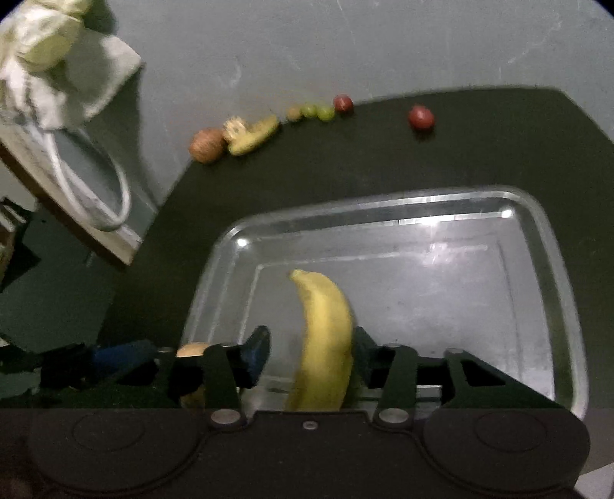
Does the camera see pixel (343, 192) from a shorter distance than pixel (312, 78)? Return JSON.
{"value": true}
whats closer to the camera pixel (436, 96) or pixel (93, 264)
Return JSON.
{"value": "pixel (436, 96)"}
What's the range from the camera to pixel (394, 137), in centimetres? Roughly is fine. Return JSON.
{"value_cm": 31}
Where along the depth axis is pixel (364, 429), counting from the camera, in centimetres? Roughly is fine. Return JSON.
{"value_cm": 5}
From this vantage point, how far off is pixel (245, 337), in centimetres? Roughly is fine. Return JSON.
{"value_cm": 24}
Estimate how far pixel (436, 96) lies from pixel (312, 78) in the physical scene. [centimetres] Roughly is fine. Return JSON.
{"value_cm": 19}
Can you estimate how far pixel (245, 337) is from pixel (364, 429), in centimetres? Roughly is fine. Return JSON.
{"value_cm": 20}
